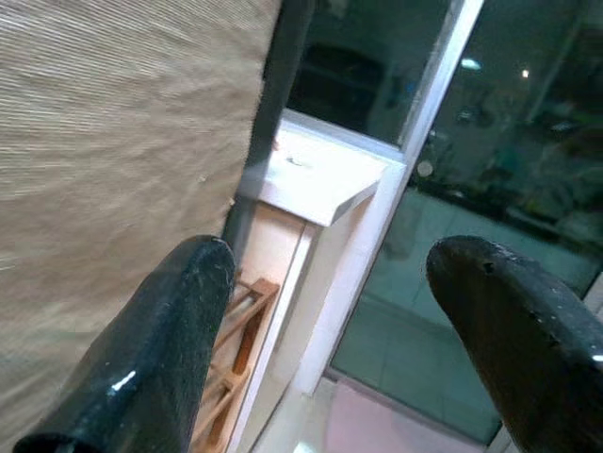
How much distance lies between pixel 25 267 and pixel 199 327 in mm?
150

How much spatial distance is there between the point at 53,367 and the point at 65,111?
147 mm

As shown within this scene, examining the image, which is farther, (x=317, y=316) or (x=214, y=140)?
(x=317, y=316)

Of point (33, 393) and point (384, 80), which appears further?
point (384, 80)

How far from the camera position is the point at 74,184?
7.29 inches

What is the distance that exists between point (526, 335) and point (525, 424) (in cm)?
1.8

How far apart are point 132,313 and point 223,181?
0.28 meters

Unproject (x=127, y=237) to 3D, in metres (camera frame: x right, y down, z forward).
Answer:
(-0.108, 0.010, 0.236)

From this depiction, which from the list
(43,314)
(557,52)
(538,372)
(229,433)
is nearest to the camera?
(538,372)

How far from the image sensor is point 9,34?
0.14m

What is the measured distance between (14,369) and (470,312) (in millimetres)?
222

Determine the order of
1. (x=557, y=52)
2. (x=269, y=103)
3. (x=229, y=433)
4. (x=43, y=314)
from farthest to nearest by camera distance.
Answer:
1. (x=557, y=52)
2. (x=229, y=433)
3. (x=269, y=103)
4. (x=43, y=314)

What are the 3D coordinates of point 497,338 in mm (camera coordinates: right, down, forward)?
(39, 23, 74)

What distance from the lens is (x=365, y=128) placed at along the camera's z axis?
3.466 feet

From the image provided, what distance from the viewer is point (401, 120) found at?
102.4 centimetres

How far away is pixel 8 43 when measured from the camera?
5.49 inches

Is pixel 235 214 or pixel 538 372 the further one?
pixel 235 214

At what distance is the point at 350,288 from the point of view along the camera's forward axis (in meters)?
1.11

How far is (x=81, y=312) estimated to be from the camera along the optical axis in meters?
0.22

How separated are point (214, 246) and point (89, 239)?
0.15m

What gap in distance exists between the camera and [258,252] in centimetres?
63.2

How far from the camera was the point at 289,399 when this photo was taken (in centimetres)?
117.0

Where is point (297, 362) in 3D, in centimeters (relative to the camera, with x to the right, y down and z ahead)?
(-0.8, 42.4, 112.8)
